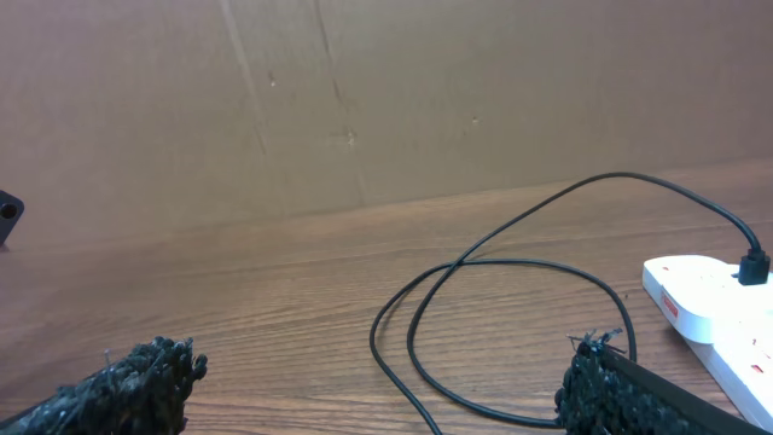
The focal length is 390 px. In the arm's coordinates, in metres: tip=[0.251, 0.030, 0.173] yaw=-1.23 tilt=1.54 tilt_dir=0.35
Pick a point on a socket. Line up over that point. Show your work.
Socket: pixel (713, 307)
Spot straight below the gripper: below the image
Offset right in the image ≈ 0.193 m
Offset up in the image ≈ 0.134 m
Image right, in the arm's axes = (cos(yaw), sin(yaw)) = (cos(-1.23), sin(-1.23)) = (0.334, -0.942)
Image up, in the arm's axes = (-sin(yaw), cos(yaw)) = (0.942, 0.334)
Move = offset right · image right + offset up · image up = 0.193 · (0.334, -0.942) + 0.134 · (0.942, 0.334) = (0.191, -0.137) m
New position = tip + move = (0.251, 0.030) + (0.191, -0.137) = (0.442, -0.107) m
Length of the move = √(0.191² + (-0.137)²) = 0.235 m
Lined up before the move (within 0.02 m)? 0.235 ≥ 0.02, so no
